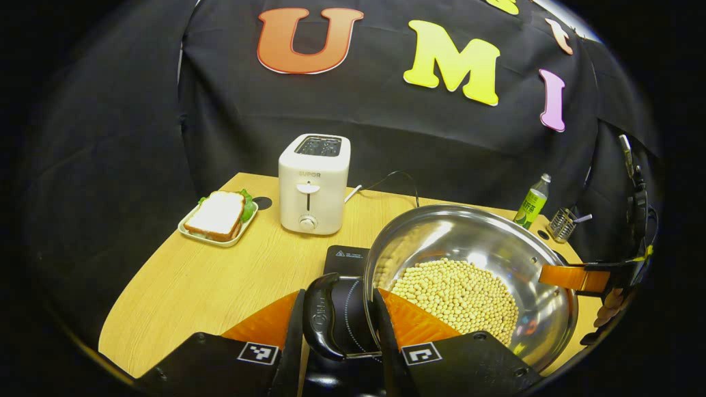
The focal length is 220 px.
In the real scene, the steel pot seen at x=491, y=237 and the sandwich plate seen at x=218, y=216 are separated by forty-three centimetres, point to point.
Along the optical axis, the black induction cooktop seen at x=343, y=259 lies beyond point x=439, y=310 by thirteen centimetres.
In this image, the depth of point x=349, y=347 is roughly eleven centimetres.
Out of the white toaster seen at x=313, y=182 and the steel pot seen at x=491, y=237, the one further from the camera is the white toaster.
